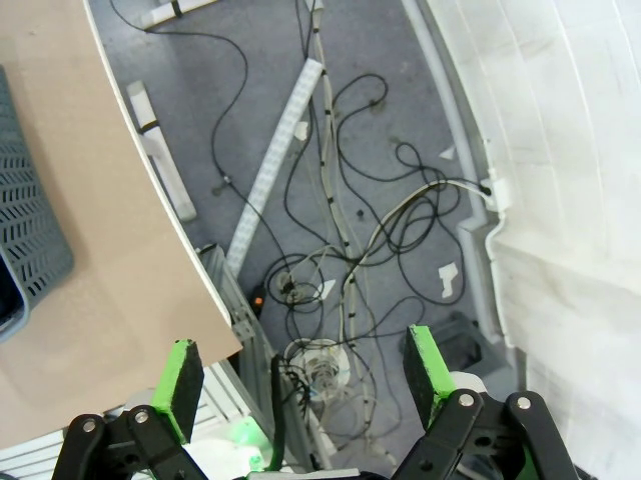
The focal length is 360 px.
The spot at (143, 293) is 0.0 cm above the tabletop.
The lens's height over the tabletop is 37.6 cm.
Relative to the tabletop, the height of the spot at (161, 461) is 30.7 cm.
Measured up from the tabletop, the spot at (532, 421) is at 32.6 cm.
